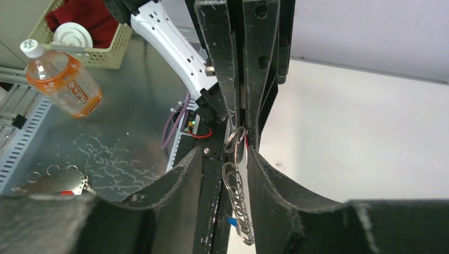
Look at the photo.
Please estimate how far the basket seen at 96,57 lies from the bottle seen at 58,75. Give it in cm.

17.2 cm

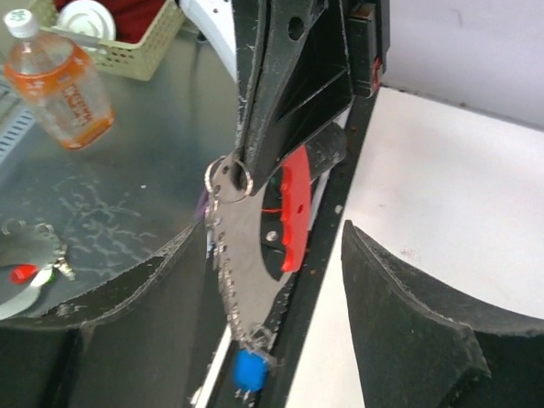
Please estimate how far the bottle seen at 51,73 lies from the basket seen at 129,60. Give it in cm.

17.2 cm

